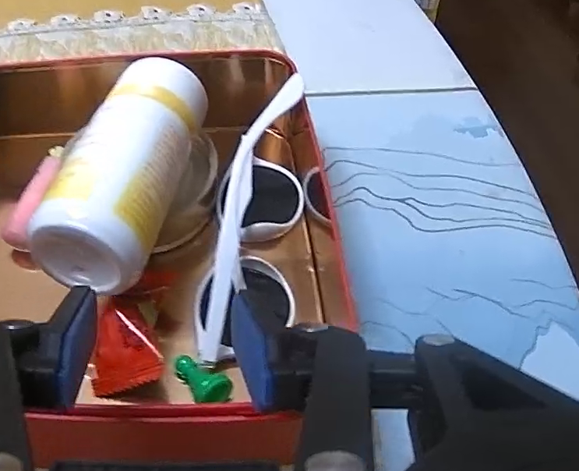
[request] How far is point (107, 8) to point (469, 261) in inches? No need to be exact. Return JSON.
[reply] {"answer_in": 13}
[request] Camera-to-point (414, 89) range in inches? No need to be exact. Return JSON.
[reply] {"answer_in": 15}
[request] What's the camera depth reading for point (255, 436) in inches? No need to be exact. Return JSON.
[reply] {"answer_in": 7}
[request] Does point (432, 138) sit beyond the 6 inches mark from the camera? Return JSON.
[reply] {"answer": true}
